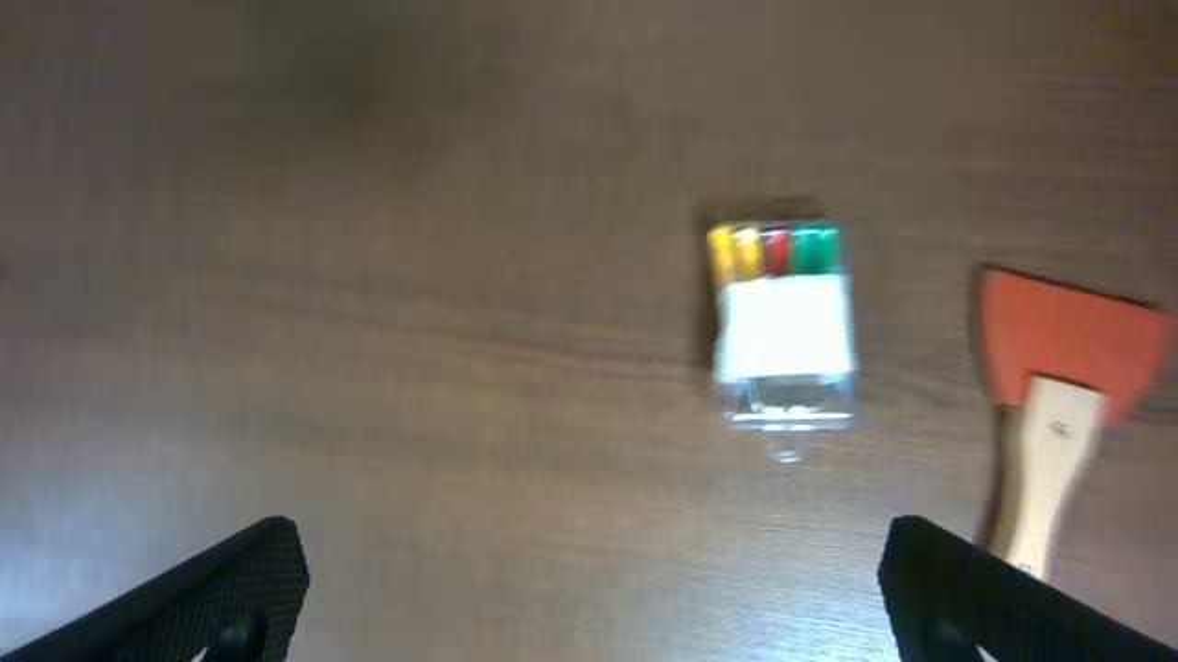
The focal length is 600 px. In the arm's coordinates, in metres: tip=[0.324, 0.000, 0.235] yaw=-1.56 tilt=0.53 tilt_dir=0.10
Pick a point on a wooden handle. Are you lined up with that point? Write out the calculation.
Wooden handle: at (1053, 431)
Where the gripper would land: (607, 432)
Error right in the picture ≈ 0.233 m
Error up in the picture ≈ 0.003 m
Picture right, in the arm's axes = (cos(yaw), sin(yaw)) = (cos(-1.56), sin(-1.56)) = (0.011, -1.000)
Picture up, in the arm's axes = (-sin(yaw), cos(yaw)) = (1.000, 0.011)
Move = error right × picture right + error up × picture up = 0.233 × (0.011, -1.000) + 0.003 × (1.000, 0.011) = (0.006, -0.233) m
New position = tip + move = (0.324, 0.000) + (0.006, -0.233) = (0.330, -0.233) m
Length of the move = √(0.006² + (-0.233)²) = 0.233 m
Lined up (within 0.02 m)? 0.233 ≥ 0.02, so no
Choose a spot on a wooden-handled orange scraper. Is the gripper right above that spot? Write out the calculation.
Wooden-handled orange scraper: at (1074, 342)
Where the gripper would land: (607, 432)
Error right in the picture ≈ 0.251 m
Error up in the picture ≈ 0.050 m
Picture right, in the arm's axes = (cos(yaw), sin(yaw)) = (cos(-1.56), sin(-1.56)) = (0.011, -1.000)
Picture up, in the arm's axes = (-sin(yaw), cos(yaw)) = (1.000, 0.011)
Move = error right × picture right + error up × picture up = 0.251 × (0.011, -1.000) + 0.050 × (1.000, 0.011) = (0.053, -0.250) m
New position = tip + move = (0.324, 0.000) + (0.053, -0.250) = (0.377, -0.250) m
Length of the move = √(0.053² + (-0.250)²) = 0.256 m
Lined up (within 0.02 m)? 0.256 ≥ 0.02, so no
